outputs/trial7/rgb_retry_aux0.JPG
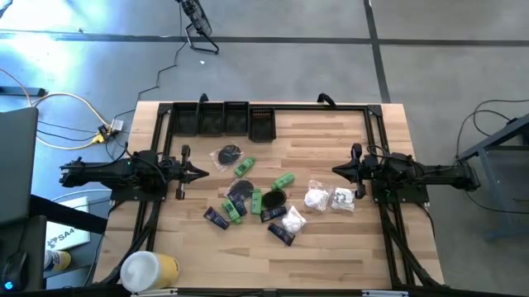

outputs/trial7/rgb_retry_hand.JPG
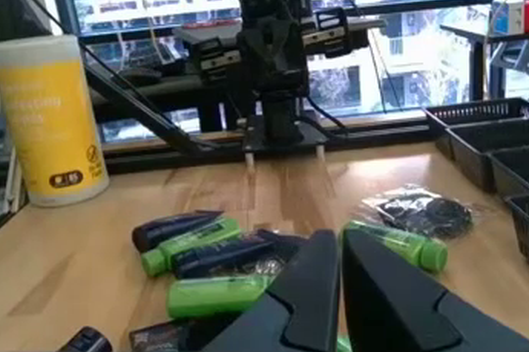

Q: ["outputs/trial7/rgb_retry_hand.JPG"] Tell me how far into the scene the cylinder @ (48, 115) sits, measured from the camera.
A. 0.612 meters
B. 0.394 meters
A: A
